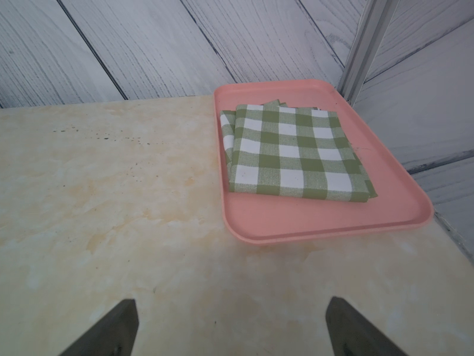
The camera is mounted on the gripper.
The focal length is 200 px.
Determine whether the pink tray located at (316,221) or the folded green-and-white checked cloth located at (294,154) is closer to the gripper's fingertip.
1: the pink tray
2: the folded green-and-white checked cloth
1
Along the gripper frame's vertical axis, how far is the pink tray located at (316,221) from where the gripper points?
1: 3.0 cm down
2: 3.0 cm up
1
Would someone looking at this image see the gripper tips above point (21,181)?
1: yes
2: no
2
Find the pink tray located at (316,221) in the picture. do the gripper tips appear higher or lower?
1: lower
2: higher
1
